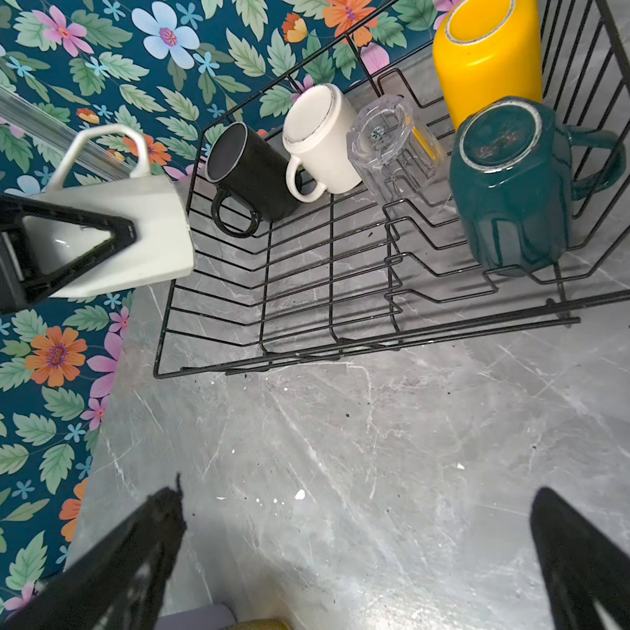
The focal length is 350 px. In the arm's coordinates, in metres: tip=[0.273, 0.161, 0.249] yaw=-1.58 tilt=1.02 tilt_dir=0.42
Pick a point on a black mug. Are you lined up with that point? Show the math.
Black mug: pixel (245, 167)
Where the gripper would land if it went straight down: (519, 483)
Error right in the picture ≈ -0.218 m
Error up in the picture ≈ 0.317 m
Picture right, in the arm's axes = (cos(yaw), sin(yaw)) = (cos(-1.58), sin(-1.58)) = (-0.009, -1.000)
Picture up, in the arm's axes = (-sin(yaw), cos(yaw)) = (1.000, -0.009)
Move = error right × picture right + error up × picture up = -0.218 × (-0.009, -1.000) + 0.317 × (1.000, -0.009) = (0.319, 0.215) m
Goal = tip + move = (0.273, 0.161) + (0.319, 0.215) = (0.592, 0.376) m
Distance to move = √(0.319² + 0.215²) = 0.385 m
Lined up (within 0.02 m)? 0.385 ≥ 0.02, so no
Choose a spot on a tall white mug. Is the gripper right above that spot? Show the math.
Tall white mug: pixel (323, 114)
Where the gripper would land if it went straight down: (519, 483)
Error right in the picture ≈ -0.106 m
Error up in the picture ≈ 0.325 m
Picture right, in the arm's axes = (cos(yaw), sin(yaw)) = (cos(-1.58), sin(-1.58)) = (-0.009, -1.000)
Picture up, in the arm's axes = (-sin(yaw), cos(yaw)) = (1.000, -0.009)
Move = error right × picture right + error up × picture up = -0.106 × (-0.009, -1.000) + 0.325 × (1.000, -0.009) = (0.326, 0.103) m
Goal = tip + move = (0.273, 0.161) + (0.326, 0.103) = (0.599, 0.264) m
Distance to move = √(0.326² + 0.103²) = 0.342 m
Lined up (within 0.02 m)? 0.342 ≥ 0.02, so no
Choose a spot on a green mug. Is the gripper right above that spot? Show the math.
Green mug: pixel (515, 189)
Where the gripper would land if it went straight down: (519, 483)
Error right in the picture ≈ 0.050 m
Error up in the picture ≈ 0.150 m
Picture right, in the arm's axes = (cos(yaw), sin(yaw)) = (cos(-1.58), sin(-1.58)) = (-0.009, -1.000)
Picture up, in the arm's axes = (-sin(yaw), cos(yaw)) = (1.000, -0.009)
Move = error right × picture right + error up × picture up = 0.050 × (-0.009, -1.000) + 0.150 × (1.000, -0.009) = (0.150, -0.051) m
Goal = tip + move = (0.273, 0.161) + (0.150, -0.051) = (0.423, 0.110) m
Distance to move = √(0.150² + (-0.051)²) = 0.158 m
Lined up (within 0.02 m)? 0.158 ≥ 0.02, so no
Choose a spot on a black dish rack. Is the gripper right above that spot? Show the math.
Black dish rack: pixel (361, 276)
Where the gripper would land if it went straight down: (519, 483)
Error right in the picture ≈ -0.131 m
Error up in the picture ≈ 0.204 m
Picture right, in the arm's axes = (cos(yaw), sin(yaw)) = (cos(-1.58), sin(-1.58)) = (-0.009, -1.000)
Picture up, in the arm's axes = (-sin(yaw), cos(yaw)) = (1.000, -0.009)
Move = error right × picture right + error up × picture up = -0.131 × (-0.009, -1.000) + 0.204 × (1.000, -0.009) = (0.205, 0.129) m
Goal = tip + move = (0.273, 0.161) + (0.205, 0.129) = (0.478, 0.290) m
Distance to move = √(0.205² + 0.129²) = 0.242 m
Lined up (within 0.02 m)? 0.242 ≥ 0.02, so no
